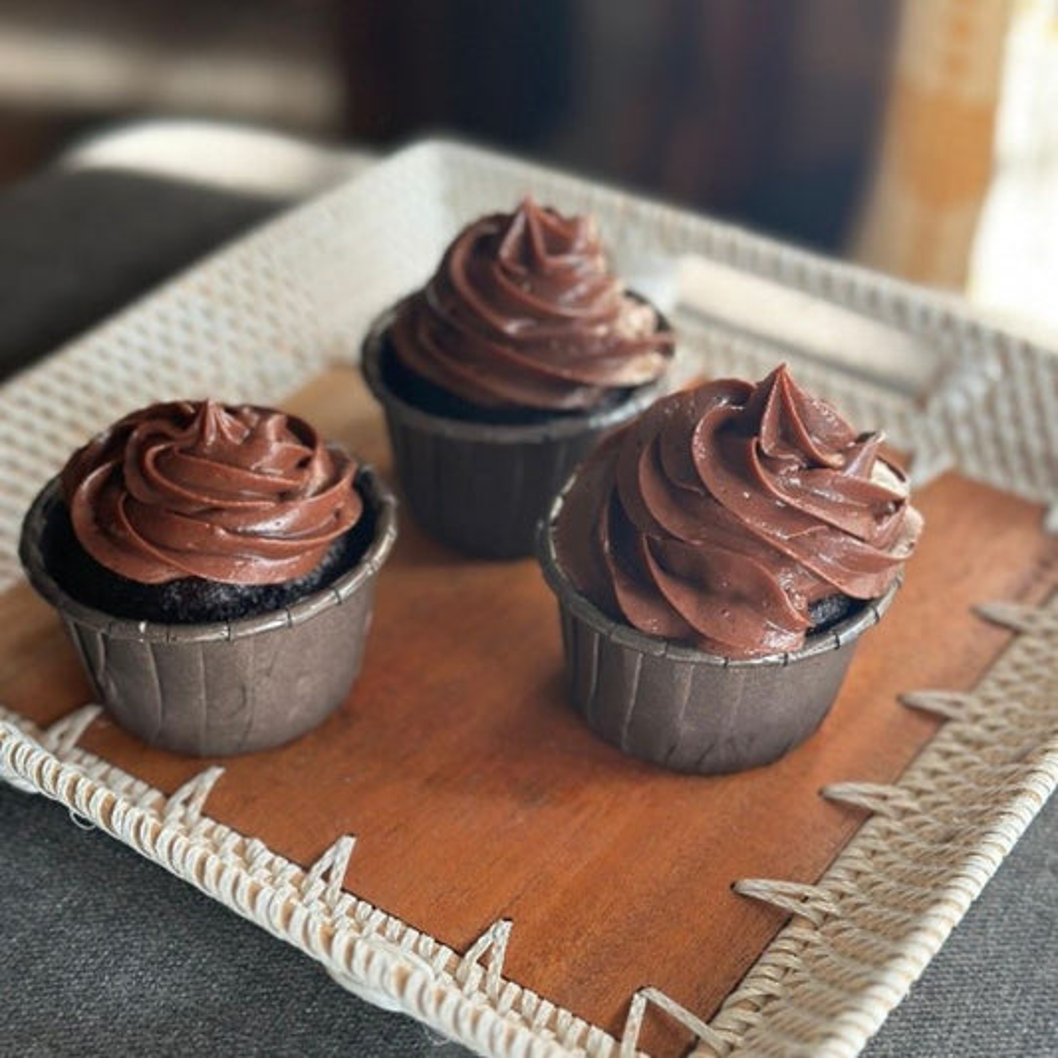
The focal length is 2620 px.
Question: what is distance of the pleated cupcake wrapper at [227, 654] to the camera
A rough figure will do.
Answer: 48cm

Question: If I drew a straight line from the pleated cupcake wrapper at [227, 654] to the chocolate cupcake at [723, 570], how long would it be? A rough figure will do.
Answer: 9cm

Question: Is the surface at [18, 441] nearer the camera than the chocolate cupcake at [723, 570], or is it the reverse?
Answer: the chocolate cupcake at [723, 570]

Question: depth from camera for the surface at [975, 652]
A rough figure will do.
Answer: 53cm

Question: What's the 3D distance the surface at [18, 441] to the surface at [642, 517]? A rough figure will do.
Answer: 16cm

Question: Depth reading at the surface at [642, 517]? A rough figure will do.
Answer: 47cm

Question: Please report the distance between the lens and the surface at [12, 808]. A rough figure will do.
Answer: 49cm

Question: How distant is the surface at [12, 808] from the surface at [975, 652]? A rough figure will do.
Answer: 19cm

